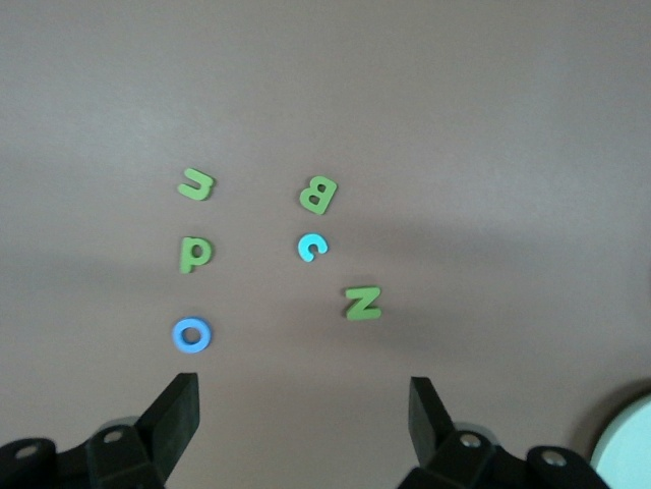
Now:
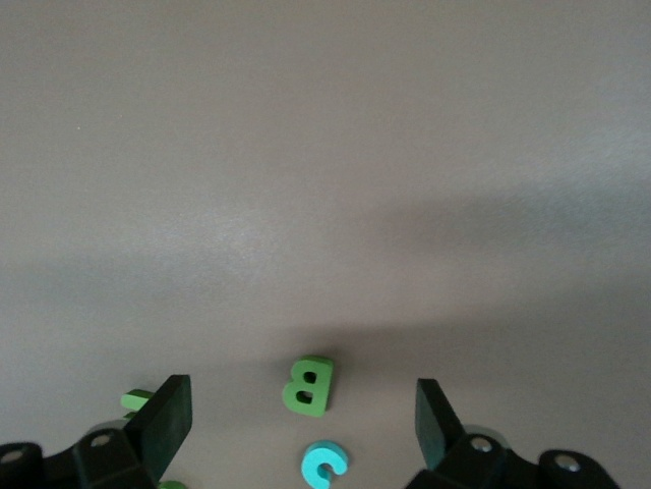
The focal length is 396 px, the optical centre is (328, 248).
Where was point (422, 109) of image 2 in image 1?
[433, 48]
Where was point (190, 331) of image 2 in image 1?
[248, 140]
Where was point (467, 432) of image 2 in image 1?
on the gripper
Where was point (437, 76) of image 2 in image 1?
[447, 32]
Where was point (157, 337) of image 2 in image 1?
[223, 138]
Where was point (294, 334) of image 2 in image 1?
[317, 161]
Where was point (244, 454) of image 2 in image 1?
[261, 230]
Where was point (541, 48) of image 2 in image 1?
[505, 38]
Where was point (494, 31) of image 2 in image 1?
[486, 18]
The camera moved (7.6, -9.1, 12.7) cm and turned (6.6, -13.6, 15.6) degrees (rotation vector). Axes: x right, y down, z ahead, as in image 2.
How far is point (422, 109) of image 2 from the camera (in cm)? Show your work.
Match in image 1: (433, 48)
Lens distortion: small
Corrected for the turn = (433, 48) rotated by (-6.6, 13.6, -15.6) degrees = (476, 56)
Shift in x = 476 − 422 = 54 px
Pixels from centre = 476 − 328 = 148 px
Depth = (focal length × move right − pixels from centre × move ahead) ÷ shift = (396 × 7.6 − 148 × 12.7) ÷ 54 = (3009.6 − 1879.6) ÷ 54 = 1130 ÷ 54 = 20.9 cm
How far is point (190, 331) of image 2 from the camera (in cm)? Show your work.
Match in image 1: (248, 140)
Lens distortion: small
Corrected for the turn = (248, 140) rotated by (-6.6, 13.6, -15.6) degrees = (324, 201)
Shift in x = 324 − 190 = 134 px
Pixels from centre = 324 − 328 = -4 px
Depth = (focal length × move right − pixels from centre × move ahead) ÷ shift = (396 × 7.6 − (-4) × 12.7) ÷ 134 = (3009.6 − (-50.8)) ÷ 134 = 3060.4 ÷ 134 = 22.8 cm
